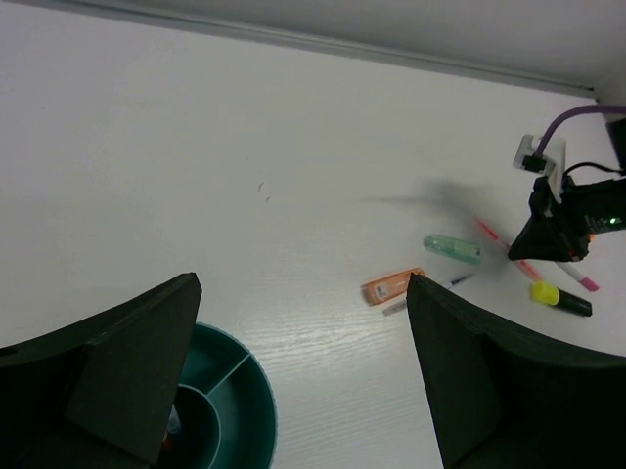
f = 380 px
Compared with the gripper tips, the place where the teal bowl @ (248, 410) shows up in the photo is lower.
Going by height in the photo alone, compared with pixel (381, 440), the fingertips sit higher.
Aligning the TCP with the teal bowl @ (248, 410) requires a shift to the left.
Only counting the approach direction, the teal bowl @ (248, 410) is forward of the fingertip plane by 5 mm.
